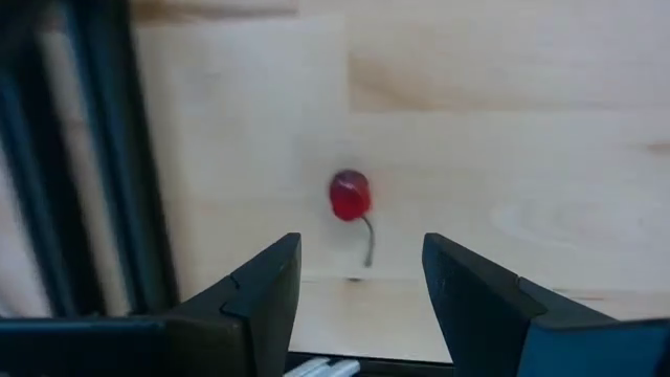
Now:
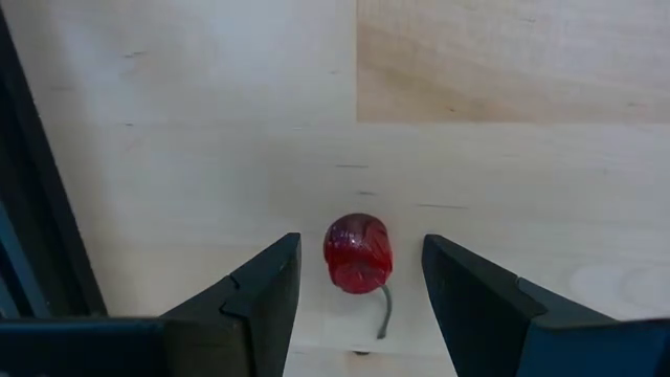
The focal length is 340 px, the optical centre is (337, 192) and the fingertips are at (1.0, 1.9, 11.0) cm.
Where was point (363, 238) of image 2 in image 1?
[352, 187]
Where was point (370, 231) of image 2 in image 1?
[357, 183]
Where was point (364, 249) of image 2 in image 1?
[353, 195]
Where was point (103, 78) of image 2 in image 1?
[191, 90]
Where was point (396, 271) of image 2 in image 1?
[375, 210]
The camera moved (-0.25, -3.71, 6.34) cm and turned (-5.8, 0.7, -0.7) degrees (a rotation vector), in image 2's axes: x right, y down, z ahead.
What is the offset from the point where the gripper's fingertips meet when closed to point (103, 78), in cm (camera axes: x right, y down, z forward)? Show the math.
Same point in image 1: (191, 90)
Lens distortion: small
With the camera's turn undone = (191, 90) rotated by (5.8, -0.7, 0.7) degrees = (182, 49)
Shift in x = 182 - 103 = 79 px
Pixels from centre = 182 - 337 = -155 px
Depth = (focal length * move right - pixels from centre * move ahead) / shift = (340 * (-0.25) - (-155) * 6.34) / 79 = (-85 - (-982.7)) / 79 = 897.7 / 79 = 11.4 cm
Right of the camera: about -8.0 cm
Down from the camera: about -3.9 cm
From the fingertips = (right, down, depth) - fingertips = (-8.0, -3.9, 11.4) - (1.0, 1.9, 11.0) = (-9.0, -5.8, 0.4) cm
Between the fingers? no
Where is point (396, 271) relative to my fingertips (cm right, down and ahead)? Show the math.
Same point in image 1: (375, 210)
Lens distortion: small
With the camera's turn undone = (375, 210) rotated by (5.8, -0.7, 0.7) degrees = (371, 176)
Shift in y = 176 - 271 = -95 px
Pixels from centre = 176 - 192 = -16 px
Depth = (focal length * move down - pixels from centre * move ahead) / shift = (340 * (-3.71) - (-16) * 6.34) / (-95) = (-1261.4 - (-101.44)) / (-95) = -1159.96 / (-95) = 12.2 cm
Right of the camera = (x - centre x) * depth / focal length = (396 - 337) * 12.2 / 340 = 2.1 cm
Down from the camera = (y - centre y) * depth / focal length = (271 - 192) * 12.2 / 340 = 2.8 cm
From the fingertips = (right, down, depth) - fingertips = (2.1, 2.8, 12.2) - (1.0, 1.9, 11.0) = (1.1, 0.9, 1.2) cm
Between the fingers? maybe
